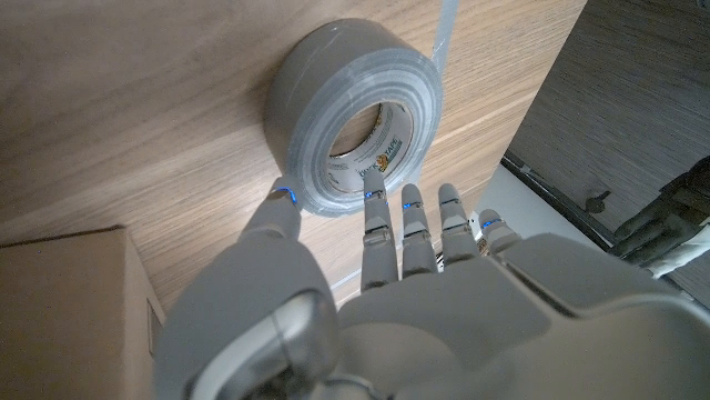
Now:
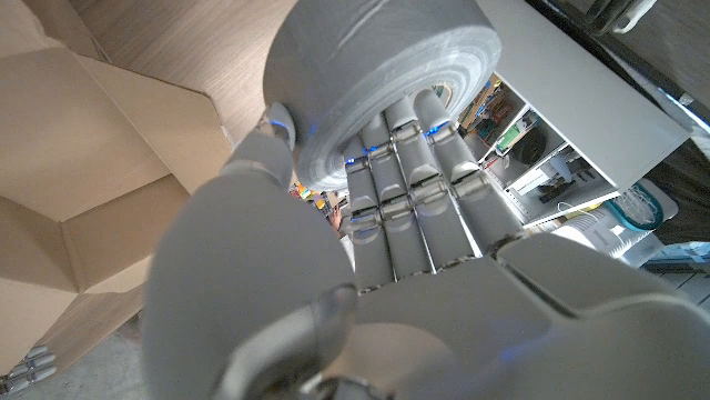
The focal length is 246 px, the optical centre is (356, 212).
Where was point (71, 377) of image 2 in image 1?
out of view
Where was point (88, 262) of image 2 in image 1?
out of view
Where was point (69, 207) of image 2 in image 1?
out of view
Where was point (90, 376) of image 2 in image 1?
out of view
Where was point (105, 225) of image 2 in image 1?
out of view
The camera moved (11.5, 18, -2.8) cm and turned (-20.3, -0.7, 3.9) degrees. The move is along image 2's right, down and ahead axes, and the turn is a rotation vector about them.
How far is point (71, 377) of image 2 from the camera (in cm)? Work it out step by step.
Match in image 1: out of view, so can't triangulate
Depth by eye ≈ 81.1 cm
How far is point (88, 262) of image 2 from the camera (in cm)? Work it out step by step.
Match in image 1: out of view, so can't triangulate
Depth by eye ≈ 39.5 cm
